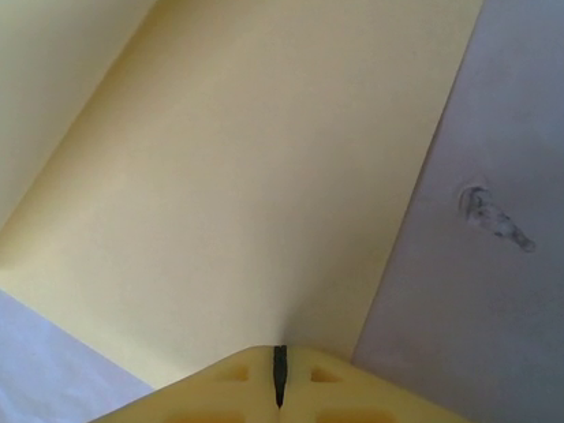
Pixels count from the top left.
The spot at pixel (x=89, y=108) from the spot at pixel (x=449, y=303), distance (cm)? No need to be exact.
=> ~7 centimeters
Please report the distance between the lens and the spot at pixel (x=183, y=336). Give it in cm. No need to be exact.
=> Somewhere near 11 centimeters.
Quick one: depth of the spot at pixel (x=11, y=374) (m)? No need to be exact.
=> The spot at pixel (x=11, y=374) sits about 0.14 meters away.
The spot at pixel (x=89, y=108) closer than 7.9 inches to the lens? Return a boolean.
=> true
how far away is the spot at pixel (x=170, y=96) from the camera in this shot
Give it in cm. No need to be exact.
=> Maybe 9 centimeters.
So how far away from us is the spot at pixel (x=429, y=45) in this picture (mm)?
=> 71 millimeters.
